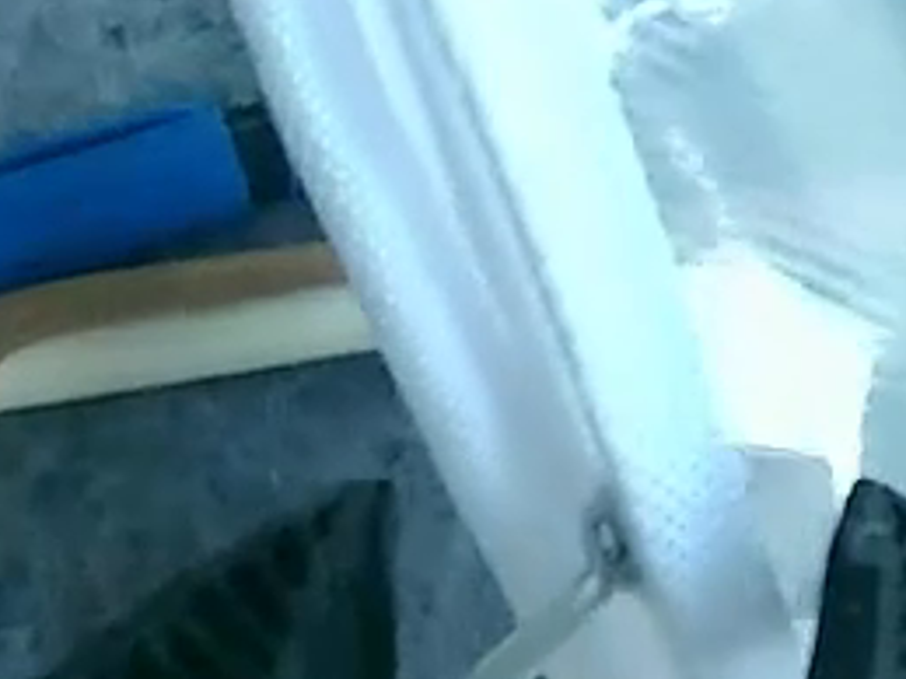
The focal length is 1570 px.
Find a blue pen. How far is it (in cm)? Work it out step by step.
Location: (50, 215)
Edge pixels: (45, 142), (83, 270)
Size in pixels = sqrt((83 - 45)**2 + (270 - 142)**2) = 134 px
Real size ~ 1.4 cm
Distance = focal length * real size / size in pixels = 1570 * 1.4 / 134 = 16.4 cm
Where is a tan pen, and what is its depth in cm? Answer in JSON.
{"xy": [117, 341], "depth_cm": 15.9}
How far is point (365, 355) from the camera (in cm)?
17.1
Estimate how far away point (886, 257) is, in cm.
18.1
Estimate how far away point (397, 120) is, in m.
0.121
